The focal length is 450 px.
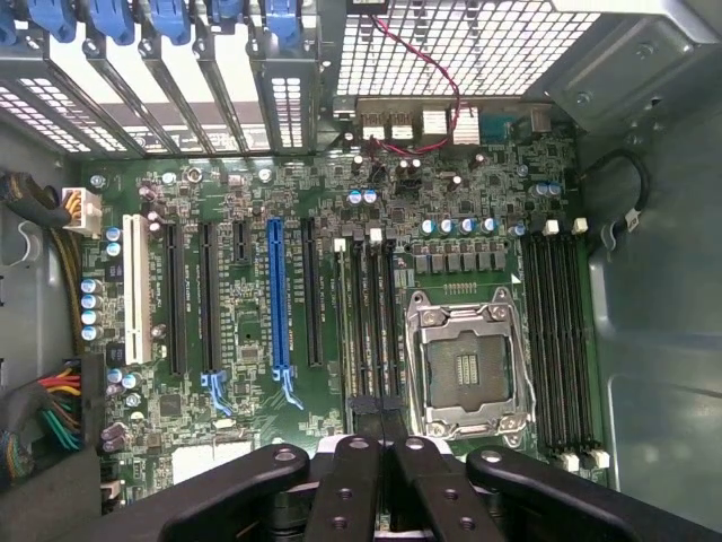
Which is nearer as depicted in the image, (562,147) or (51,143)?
(51,143)

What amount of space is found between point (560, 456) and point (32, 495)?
277 mm

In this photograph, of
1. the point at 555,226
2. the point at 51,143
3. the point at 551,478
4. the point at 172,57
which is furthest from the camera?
the point at 555,226

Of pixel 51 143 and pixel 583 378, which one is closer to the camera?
pixel 51 143

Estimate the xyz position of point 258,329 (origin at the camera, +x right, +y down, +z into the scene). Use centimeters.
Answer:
(-6.2, 3.2, 27.3)

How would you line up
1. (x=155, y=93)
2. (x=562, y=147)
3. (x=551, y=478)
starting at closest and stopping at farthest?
(x=551, y=478) < (x=155, y=93) < (x=562, y=147)

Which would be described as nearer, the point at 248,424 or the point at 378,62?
the point at 378,62

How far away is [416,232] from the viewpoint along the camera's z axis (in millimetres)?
289

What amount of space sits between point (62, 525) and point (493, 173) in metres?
0.306

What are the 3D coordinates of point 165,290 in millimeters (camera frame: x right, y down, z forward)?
(-118, 9, 268)

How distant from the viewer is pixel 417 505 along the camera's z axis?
84 mm

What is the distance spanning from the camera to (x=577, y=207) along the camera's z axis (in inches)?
11.96

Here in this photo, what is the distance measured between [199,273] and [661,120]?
271 mm

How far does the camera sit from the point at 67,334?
9.97 inches

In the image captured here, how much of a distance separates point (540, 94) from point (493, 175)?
0.057 meters

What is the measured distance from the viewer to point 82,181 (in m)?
0.268

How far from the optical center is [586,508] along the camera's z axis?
0.082m

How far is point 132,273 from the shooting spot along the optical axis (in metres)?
0.255

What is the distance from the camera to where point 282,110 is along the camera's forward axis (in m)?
0.221

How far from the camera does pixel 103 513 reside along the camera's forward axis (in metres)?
0.246

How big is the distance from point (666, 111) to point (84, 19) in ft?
0.866

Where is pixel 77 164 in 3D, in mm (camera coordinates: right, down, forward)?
(-172, -68, 267)
